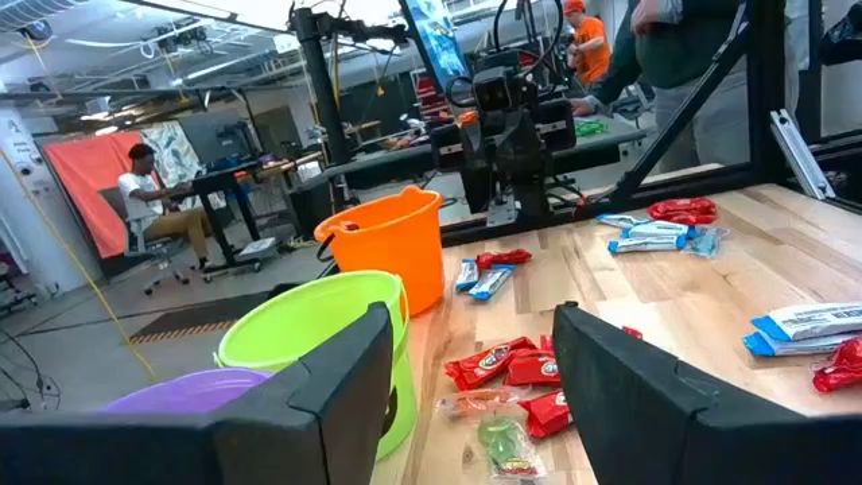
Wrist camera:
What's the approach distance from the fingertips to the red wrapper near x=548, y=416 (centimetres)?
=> 16 cm or so.
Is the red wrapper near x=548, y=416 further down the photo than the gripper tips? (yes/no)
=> Yes.
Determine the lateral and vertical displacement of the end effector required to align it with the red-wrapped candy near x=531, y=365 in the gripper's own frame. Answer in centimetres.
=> It's 7 cm right and 17 cm down.
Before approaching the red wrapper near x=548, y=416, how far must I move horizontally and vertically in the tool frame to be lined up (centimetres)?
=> Shift 7 cm right and 17 cm down.
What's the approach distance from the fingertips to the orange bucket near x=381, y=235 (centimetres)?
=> 36 cm or so.
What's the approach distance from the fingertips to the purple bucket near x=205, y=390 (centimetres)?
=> 11 cm or so.
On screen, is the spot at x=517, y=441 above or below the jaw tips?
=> The spot at x=517, y=441 appears below the jaw tips in the 2D image.
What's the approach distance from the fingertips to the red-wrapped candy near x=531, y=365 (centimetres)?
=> 22 cm or so.
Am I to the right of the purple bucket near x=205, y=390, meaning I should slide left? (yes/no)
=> yes
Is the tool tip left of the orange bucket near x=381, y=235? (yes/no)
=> no
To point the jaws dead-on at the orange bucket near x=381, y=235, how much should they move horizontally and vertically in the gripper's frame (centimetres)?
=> It's 7 cm left and 10 cm down.
